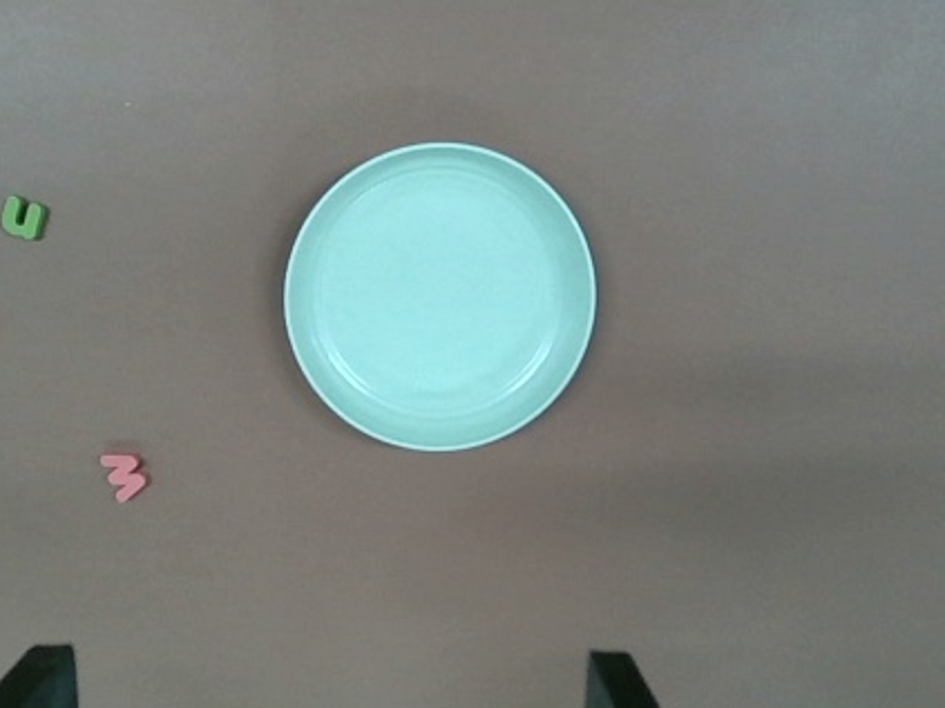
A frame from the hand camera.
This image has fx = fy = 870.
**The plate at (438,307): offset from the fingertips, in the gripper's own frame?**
Move the gripper 4.3 centimeters right, 4.4 centimeters up and 41.7 centimeters forward.

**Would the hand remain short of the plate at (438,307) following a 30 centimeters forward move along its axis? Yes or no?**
Yes.

